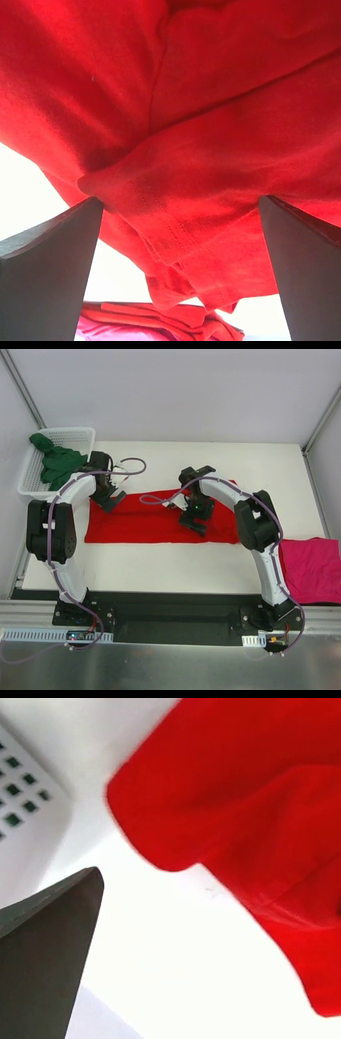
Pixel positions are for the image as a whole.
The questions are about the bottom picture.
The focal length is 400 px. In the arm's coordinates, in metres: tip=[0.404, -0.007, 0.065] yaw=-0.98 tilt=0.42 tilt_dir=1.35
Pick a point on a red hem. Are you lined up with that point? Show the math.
Red hem: pixel (311, 915)
Spot straight below the gripper: (220, 847)
Error right in the picture ≈ 0.040 m
Error up in the picture ≈ -0.010 m
Picture right, in the arm's axes = (cos(yaw), sin(yaw)) = (cos(-0.98), sin(-0.98)) = (0.557, -0.830)
Picture up, in the arm's axes = (-sin(yaw), cos(yaw)) = (0.830, 0.557)
Move = error right · picture right + error up · picture up = 0.040 · (0.557, -0.830) + (-0.010) · (0.830, 0.557) = (0.014, -0.039) m
Target = tip + move = (0.404, -0.007) + (0.014, -0.039) = (0.418, -0.046) m
Distance to move = √(0.014² + (-0.039)²) = 0.041 m
Lined up (within 0.02 m)? 0.041 ≥ 0.02, so no
